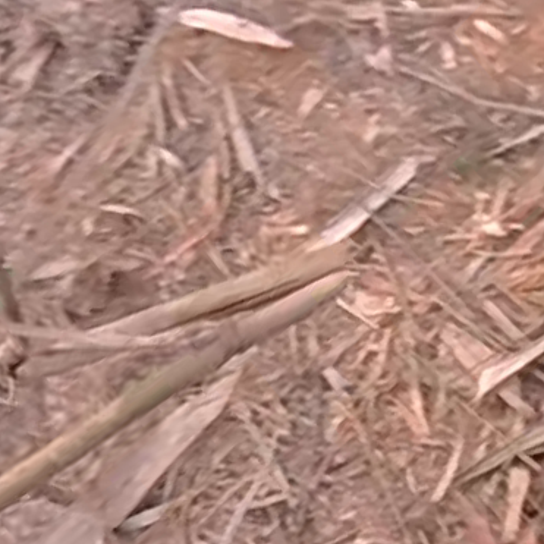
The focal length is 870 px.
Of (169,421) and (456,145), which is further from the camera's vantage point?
(456,145)

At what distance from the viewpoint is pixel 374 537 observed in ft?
2.502

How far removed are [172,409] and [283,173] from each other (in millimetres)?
293

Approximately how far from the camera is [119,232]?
3.149 feet

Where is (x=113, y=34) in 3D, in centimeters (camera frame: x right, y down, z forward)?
(-20.6, -30.9, 115.0)

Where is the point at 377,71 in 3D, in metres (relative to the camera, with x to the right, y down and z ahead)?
(0.124, -0.236, 1.030)

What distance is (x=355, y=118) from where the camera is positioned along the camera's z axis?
3.254 feet

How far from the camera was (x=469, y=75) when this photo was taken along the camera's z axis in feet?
3.287

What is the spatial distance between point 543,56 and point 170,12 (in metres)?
0.479

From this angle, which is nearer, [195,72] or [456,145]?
[456,145]

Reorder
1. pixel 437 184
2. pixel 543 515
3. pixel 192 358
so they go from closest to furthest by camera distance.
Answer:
1. pixel 192 358
2. pixel 543 515
3. pixel 437 184

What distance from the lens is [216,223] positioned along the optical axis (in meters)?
0.950

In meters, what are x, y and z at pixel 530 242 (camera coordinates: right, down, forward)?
(0.257, -0.029, 0.862)

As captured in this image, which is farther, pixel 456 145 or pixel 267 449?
pixel 456 145

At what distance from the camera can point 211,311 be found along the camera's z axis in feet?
2.018

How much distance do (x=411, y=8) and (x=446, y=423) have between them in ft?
1.746

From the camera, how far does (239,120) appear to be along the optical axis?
1.018 meters

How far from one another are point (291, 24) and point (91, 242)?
1.245 ft

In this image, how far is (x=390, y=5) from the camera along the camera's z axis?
1.075 m

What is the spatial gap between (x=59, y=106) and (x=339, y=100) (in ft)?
1.212

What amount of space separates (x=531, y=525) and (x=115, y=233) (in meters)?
0.521

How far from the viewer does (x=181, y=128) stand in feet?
3.375

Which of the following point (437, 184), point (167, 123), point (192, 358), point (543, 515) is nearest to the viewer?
point (192, 358)
